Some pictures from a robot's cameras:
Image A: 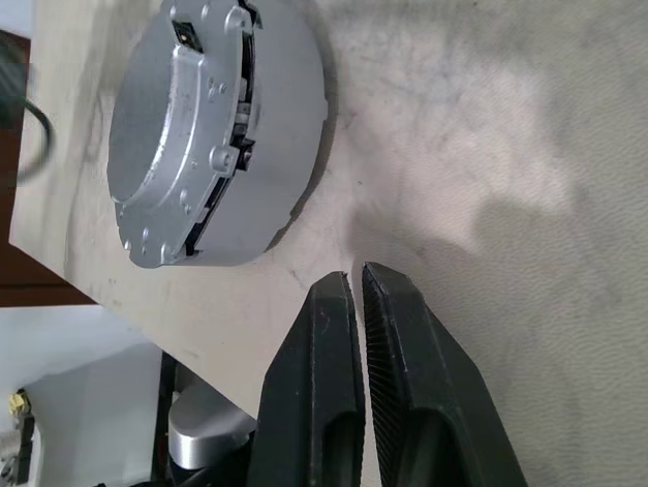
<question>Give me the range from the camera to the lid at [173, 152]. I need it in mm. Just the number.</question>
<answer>114</answer>
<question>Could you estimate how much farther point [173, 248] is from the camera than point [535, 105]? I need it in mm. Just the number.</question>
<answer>26</answer>
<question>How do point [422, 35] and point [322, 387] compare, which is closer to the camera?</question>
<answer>point [322, 387]</answer>
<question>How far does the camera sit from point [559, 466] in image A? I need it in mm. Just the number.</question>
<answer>79</answer>
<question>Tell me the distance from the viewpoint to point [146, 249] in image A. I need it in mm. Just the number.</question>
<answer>120</answer>
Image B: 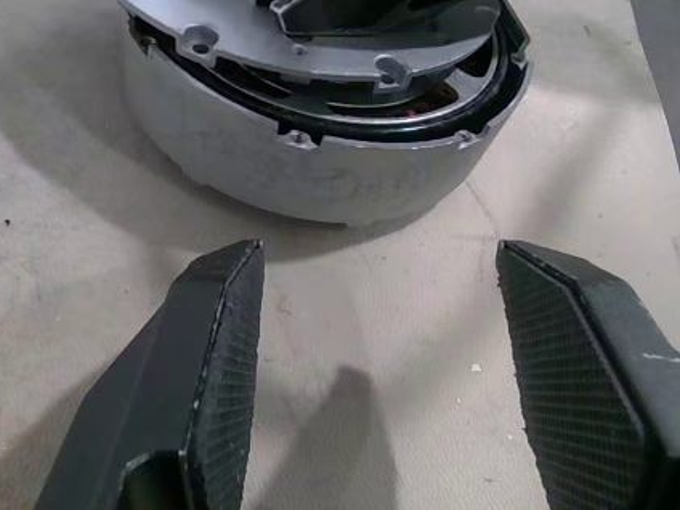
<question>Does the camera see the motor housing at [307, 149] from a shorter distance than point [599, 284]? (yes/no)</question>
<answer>no</answer>
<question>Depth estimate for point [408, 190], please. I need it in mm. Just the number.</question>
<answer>126</answer>
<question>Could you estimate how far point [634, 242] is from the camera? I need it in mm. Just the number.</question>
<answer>159</answer>
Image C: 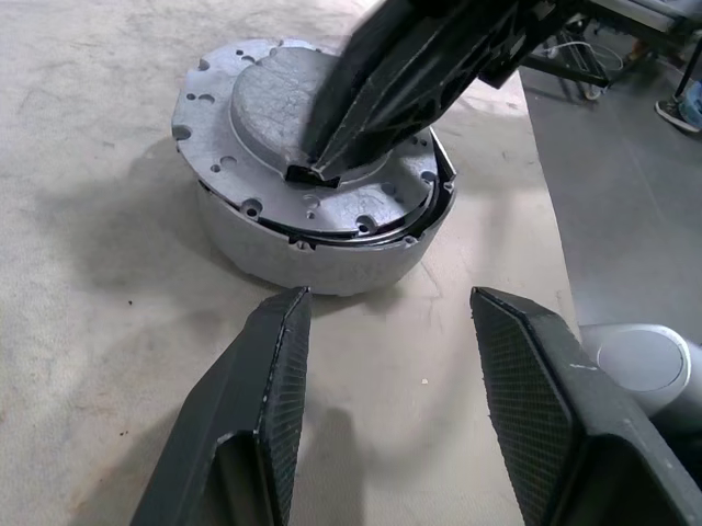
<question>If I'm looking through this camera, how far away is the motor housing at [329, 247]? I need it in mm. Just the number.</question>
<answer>122</answer>
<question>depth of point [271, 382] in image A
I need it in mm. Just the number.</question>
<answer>65</answer>
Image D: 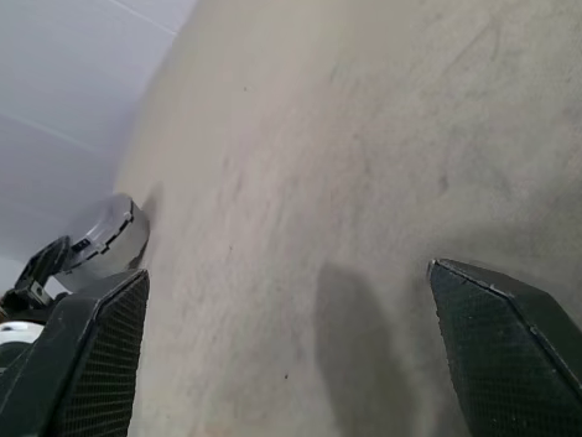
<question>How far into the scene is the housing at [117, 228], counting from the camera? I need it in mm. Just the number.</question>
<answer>351</answer>
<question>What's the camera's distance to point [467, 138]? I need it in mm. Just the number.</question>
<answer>125</answer>
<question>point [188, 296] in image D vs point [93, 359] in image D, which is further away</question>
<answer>point [188, 296] in image D</answer>
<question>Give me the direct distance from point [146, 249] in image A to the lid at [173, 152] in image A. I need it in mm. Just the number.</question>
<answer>30</answer>
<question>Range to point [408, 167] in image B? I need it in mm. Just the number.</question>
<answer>119</answer>
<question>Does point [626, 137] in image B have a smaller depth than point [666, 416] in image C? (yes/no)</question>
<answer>yes</answer>
